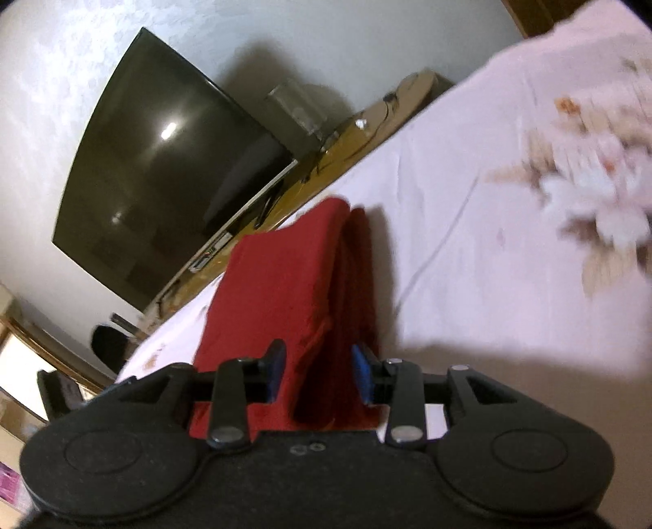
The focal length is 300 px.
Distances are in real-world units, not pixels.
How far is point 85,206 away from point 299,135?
943mm

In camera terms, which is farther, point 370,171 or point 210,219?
point 210,219

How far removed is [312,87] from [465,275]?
101.7cm

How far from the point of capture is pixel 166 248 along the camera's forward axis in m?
1.152

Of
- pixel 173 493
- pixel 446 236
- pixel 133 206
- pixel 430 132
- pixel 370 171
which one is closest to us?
pixel 173 493

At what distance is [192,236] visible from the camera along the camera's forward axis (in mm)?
1106

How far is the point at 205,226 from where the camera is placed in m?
1.077

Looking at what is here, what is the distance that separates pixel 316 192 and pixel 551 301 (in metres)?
0.698

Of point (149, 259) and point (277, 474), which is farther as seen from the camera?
point (149, 259)

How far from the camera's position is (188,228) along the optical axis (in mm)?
1084

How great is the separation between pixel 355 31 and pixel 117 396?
44.95 inches

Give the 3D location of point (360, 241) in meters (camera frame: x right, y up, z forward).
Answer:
(0.039, 0.033, 0.288)

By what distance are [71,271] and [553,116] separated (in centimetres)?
243.6

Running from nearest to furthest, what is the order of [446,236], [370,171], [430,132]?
[446,236] → [430,132] → [370,171]

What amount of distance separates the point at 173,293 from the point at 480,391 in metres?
1.555

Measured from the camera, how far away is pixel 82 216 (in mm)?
1026

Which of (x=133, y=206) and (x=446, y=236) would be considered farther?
(x=133, y=206)

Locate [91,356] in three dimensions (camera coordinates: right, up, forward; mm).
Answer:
(-2355, -827, 2437)

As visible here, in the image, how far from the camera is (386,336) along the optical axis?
8.34 inches

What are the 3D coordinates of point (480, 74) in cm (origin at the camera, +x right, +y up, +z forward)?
(24.3, 30.5, 33.6)

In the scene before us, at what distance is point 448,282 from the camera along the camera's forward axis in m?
0.201

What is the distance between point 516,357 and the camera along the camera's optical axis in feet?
0.439

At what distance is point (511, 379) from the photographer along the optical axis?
0.129 meters
